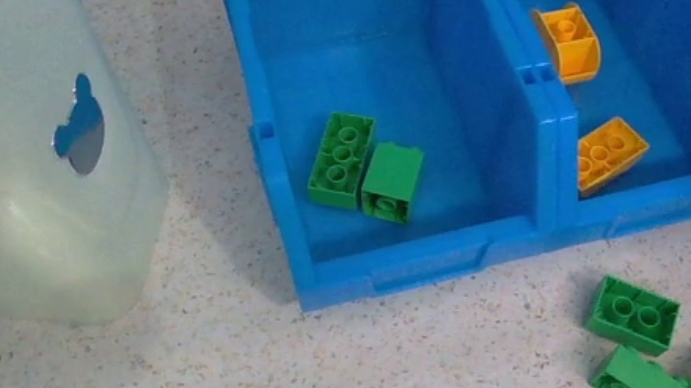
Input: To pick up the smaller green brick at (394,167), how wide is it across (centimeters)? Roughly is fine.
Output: 3 centimeters
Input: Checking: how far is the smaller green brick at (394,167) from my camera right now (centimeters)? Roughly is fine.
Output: 39 centimeters
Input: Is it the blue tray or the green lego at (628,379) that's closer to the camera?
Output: the green lego
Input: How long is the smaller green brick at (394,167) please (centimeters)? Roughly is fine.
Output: 5 centimeters
